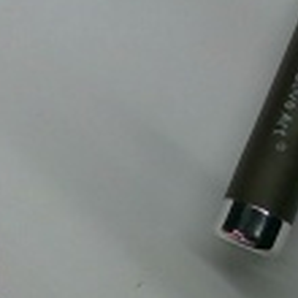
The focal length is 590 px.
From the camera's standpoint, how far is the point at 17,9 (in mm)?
193

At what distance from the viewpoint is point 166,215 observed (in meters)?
0.17

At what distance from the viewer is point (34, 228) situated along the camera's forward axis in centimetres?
17.7

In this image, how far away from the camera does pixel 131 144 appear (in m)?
0.18

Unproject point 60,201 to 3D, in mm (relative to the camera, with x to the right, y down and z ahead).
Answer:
(-26, 16, 177)

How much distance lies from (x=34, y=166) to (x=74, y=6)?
2.06 inches

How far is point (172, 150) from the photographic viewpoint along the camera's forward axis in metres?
0.17

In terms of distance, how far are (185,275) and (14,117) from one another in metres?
0.07

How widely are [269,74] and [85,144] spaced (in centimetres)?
5.9

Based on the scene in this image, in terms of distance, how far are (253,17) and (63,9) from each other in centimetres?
6.0

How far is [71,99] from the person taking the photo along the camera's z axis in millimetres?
183

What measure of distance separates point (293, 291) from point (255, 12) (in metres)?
0.08

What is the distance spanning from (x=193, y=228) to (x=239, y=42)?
0.06 meters

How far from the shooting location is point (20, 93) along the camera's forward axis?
0.19 m

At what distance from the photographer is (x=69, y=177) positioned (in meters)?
0.18

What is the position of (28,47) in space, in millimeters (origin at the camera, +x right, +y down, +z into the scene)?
(-38, -32, 190)

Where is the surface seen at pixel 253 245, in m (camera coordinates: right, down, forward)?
(0.027, 0.025, 0.149)

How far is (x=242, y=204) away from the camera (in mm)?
150
